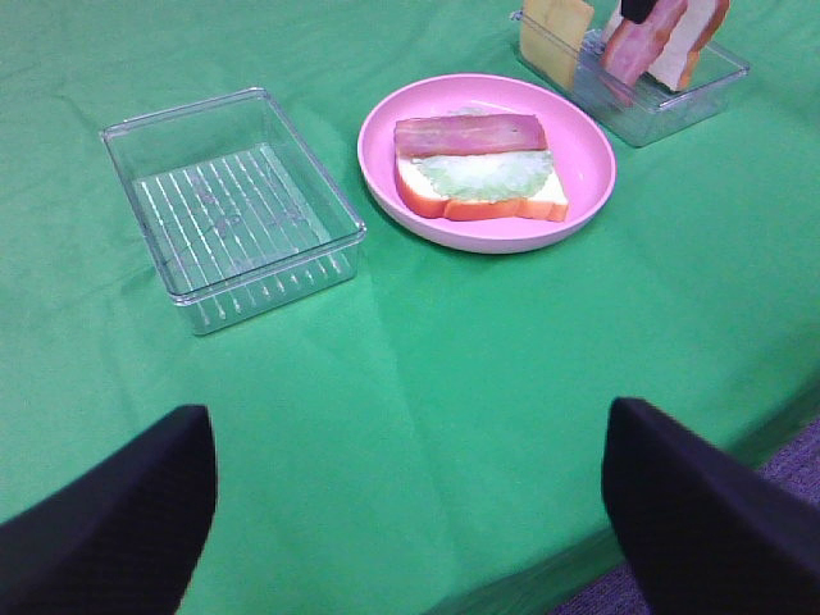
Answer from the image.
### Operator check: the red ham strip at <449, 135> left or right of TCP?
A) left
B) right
B)

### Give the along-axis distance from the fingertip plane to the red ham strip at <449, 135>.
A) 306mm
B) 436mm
B)

